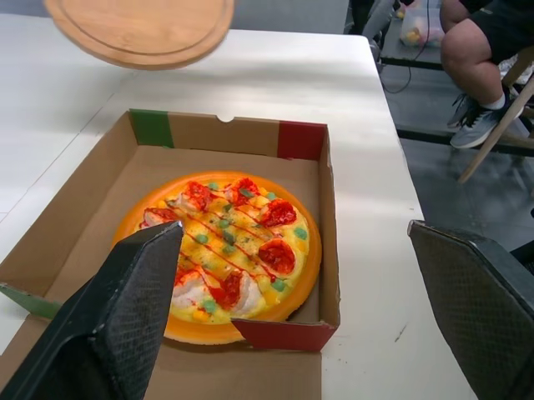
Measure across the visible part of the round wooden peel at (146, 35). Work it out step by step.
Actual span ≈ 15.0 cm
Edge pixels: (66, 35), (224, 35)
Span in pixels = 224 − 66 = 158 px
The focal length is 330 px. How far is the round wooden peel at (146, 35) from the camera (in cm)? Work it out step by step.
Distance = focal length × actual span ÷ span in pixels = 330 × 15.0 ÷ 158 = 31.3 cm
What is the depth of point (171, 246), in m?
0.090
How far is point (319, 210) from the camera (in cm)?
30.5
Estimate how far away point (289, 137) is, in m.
0.342
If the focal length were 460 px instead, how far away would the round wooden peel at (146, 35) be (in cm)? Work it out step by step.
Distance = focal length × actual span ÷ span in pixels = 460 × 15.0 ÷ 158 = 43.7 cm
